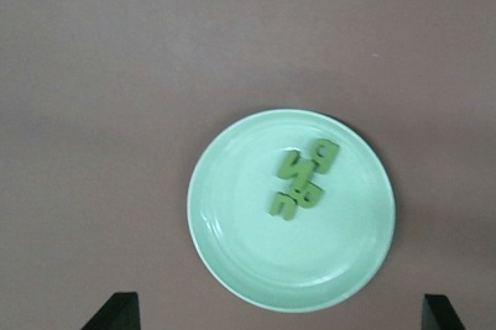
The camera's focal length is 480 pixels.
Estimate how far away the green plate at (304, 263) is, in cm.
46.4
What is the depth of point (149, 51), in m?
0.48
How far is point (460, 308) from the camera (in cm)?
48.2
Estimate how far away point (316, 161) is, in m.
0.47
